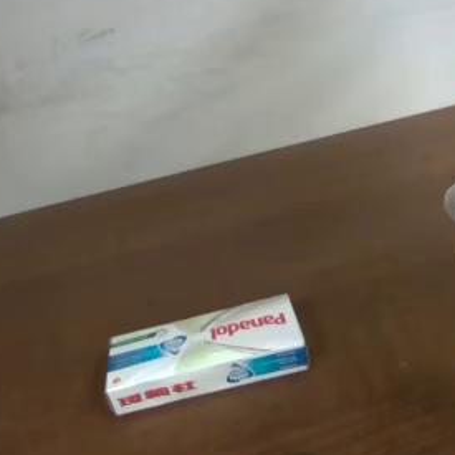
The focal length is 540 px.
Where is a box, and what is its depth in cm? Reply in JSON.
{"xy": [227, 349], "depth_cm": 32.6}
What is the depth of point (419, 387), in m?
0.302
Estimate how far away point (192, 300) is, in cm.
42.0
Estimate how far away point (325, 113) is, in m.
0.633
